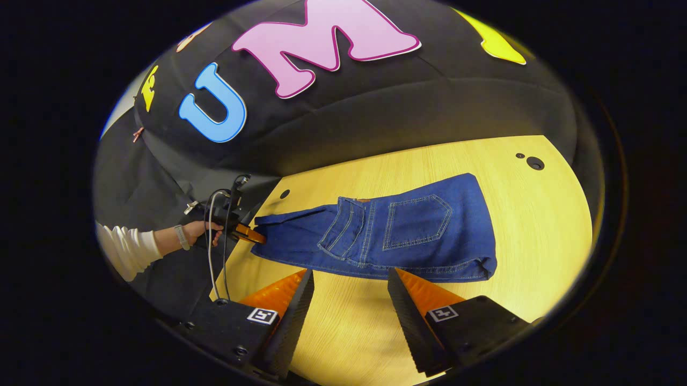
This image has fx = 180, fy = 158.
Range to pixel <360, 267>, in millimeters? 285 millimeters.
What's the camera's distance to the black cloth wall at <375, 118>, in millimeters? 388 millimeters.
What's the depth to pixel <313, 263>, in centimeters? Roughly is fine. 35 centimeters.
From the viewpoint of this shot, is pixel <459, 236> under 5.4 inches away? No.
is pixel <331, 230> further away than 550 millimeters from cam No.
